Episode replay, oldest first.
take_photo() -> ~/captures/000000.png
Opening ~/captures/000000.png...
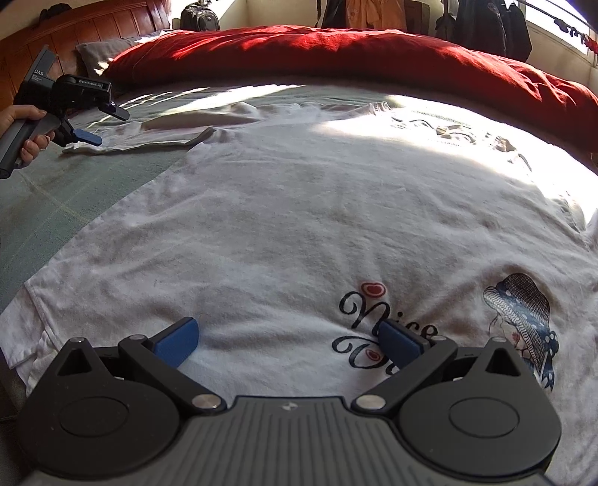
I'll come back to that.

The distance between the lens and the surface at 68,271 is 7.1in.
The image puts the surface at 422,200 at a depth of 8.2in.
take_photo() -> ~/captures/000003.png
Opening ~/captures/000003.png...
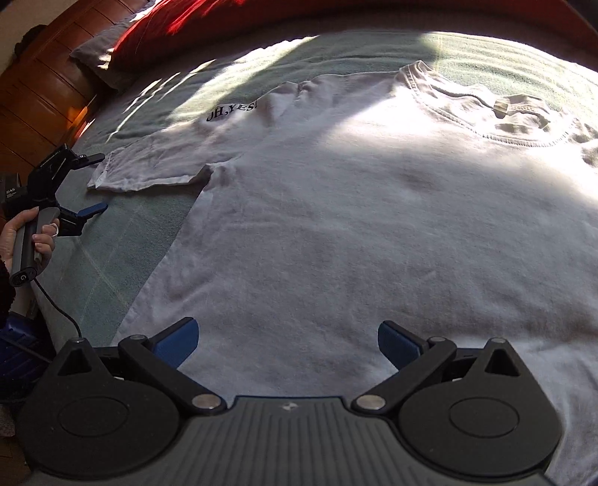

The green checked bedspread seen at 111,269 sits 12.5in from the camera.
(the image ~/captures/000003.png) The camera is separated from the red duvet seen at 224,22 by 18.9in.
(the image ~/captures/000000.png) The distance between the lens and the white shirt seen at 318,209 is 8.2in.
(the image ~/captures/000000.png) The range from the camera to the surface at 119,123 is 19.5in.
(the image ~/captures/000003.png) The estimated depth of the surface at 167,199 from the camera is 12.5in.
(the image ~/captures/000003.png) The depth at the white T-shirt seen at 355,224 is 7.8in.
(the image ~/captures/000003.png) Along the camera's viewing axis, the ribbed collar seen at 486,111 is 7.3in out.
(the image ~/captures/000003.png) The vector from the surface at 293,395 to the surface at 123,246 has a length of 11.4in.
